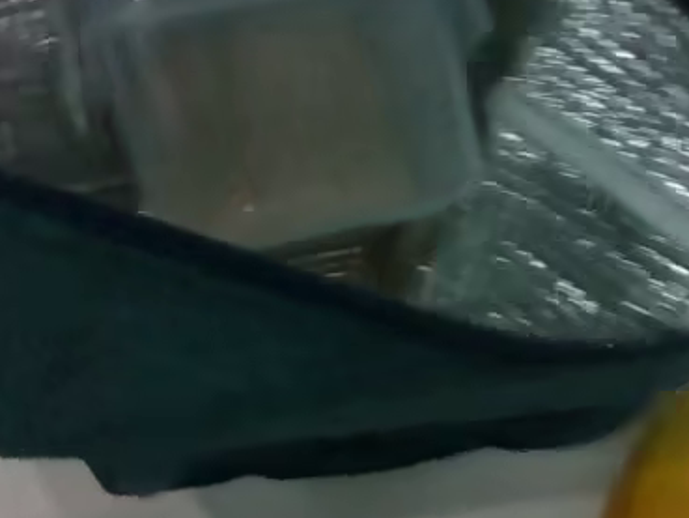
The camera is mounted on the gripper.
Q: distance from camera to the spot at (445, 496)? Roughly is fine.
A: It's about 0.32 m away.
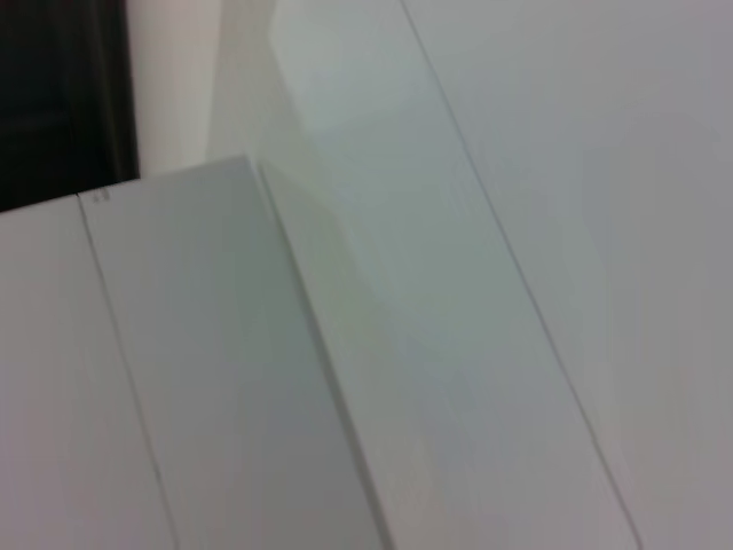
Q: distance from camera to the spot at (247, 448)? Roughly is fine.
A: It's about 1.24 m away.
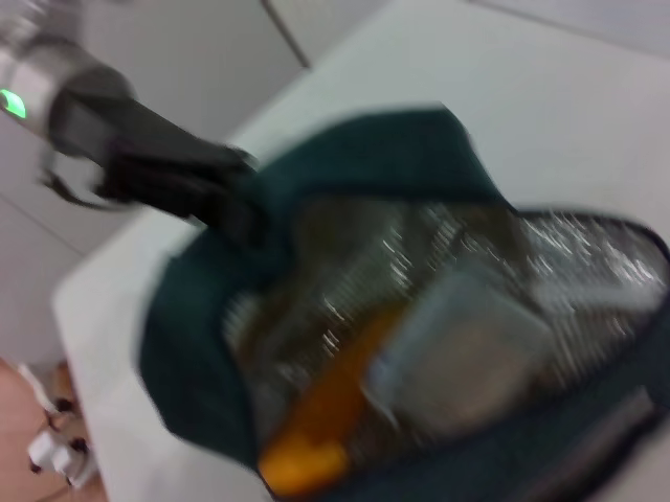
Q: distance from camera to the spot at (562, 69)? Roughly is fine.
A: It's about 0.56 m away.
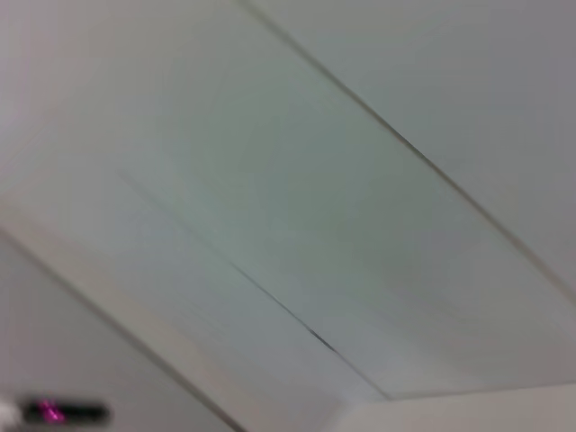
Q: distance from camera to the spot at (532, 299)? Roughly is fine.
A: It's about 0.45 m away.
